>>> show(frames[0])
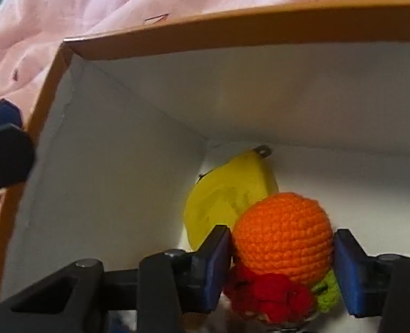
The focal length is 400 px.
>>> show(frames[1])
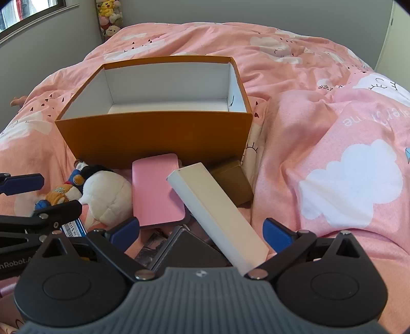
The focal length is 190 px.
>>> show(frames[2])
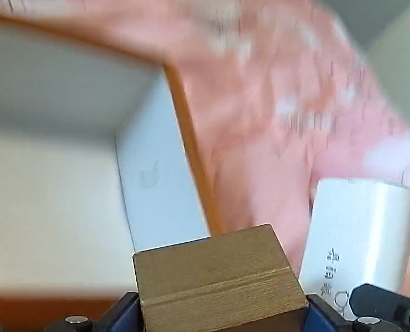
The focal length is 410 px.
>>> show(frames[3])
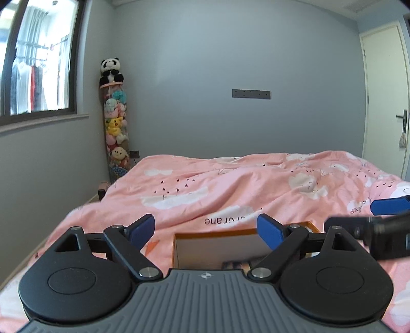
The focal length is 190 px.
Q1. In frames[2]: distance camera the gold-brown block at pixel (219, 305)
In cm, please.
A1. 12.8

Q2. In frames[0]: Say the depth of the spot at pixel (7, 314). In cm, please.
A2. 6.7

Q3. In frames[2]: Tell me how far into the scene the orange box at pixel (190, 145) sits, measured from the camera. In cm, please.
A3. 31.6

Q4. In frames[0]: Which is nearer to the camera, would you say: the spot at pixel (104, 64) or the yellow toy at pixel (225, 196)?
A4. spot at pixel (104, 64)

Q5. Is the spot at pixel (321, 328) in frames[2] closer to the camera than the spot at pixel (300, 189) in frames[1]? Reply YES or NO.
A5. YES.

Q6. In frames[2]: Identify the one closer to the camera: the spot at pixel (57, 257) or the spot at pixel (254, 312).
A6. spot at pixel (254, 312)

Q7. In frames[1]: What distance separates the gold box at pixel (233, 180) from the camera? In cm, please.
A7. 26.7

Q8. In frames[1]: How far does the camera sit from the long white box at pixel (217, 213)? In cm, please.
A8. 21.5

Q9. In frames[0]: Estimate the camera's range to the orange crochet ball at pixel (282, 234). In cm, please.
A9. 13.4

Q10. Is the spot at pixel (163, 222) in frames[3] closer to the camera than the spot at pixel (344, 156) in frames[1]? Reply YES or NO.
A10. NO.

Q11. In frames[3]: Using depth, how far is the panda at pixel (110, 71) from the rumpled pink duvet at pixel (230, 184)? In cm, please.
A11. 190.6

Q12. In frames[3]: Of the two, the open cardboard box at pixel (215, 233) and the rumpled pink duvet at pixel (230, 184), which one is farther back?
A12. rumpled pink duvet

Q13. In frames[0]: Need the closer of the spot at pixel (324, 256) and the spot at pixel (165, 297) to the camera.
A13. spot at pixel (165, 297)

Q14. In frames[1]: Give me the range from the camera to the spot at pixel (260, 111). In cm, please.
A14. 36.7

